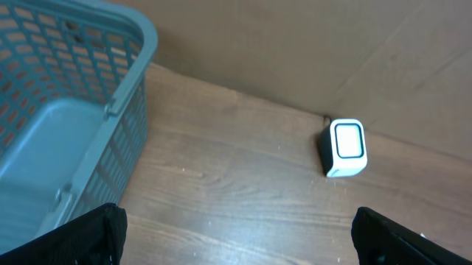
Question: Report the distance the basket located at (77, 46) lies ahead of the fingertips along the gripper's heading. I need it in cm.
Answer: The basket located at (77, 46) is 34.3cm ahead.

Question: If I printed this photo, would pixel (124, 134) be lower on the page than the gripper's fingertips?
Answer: No.

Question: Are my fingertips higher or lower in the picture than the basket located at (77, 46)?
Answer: In the picture, the fingertips appear lower than the basket located at (77, 46).

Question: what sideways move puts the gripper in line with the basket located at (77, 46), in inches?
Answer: That's 10.3in left.

